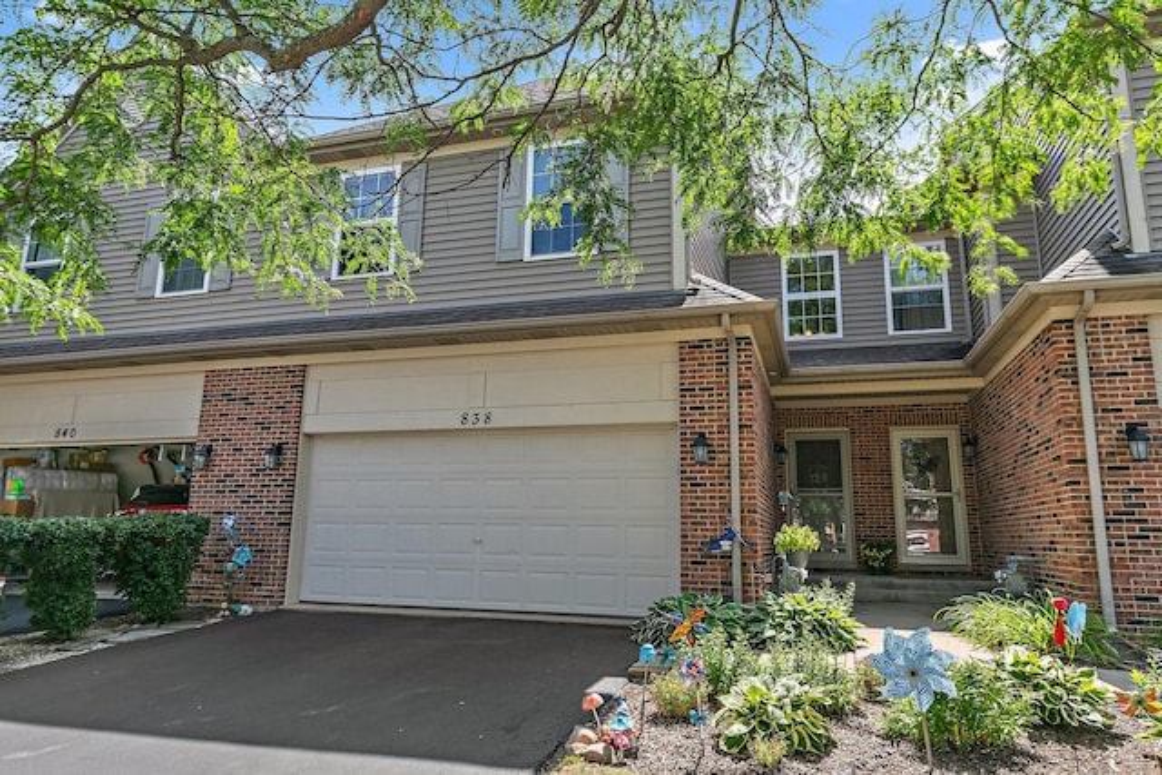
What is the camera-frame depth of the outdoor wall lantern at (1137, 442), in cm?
602.0
